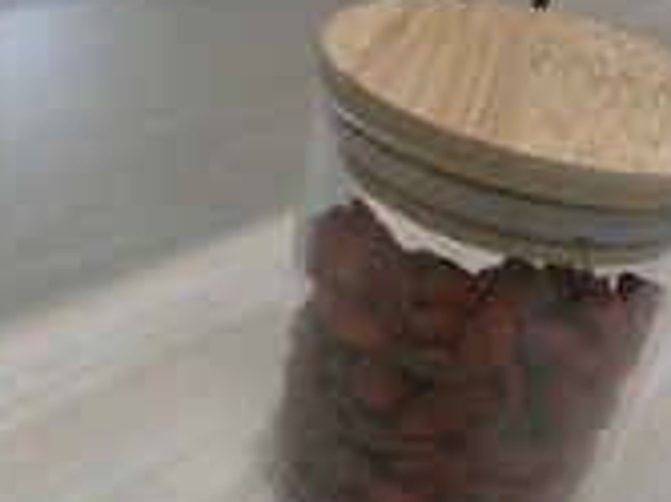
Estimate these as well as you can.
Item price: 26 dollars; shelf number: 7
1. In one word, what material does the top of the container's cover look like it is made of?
Wood
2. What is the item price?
The item price is 26 dollars.
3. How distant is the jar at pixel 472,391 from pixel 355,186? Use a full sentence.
The distance of pixel 355,186 from the jar at pixel 472,391 is about 4.3 cm.
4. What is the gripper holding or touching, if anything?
No gripper can be seen holding or touching anything.
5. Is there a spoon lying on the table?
No, there isn't one.
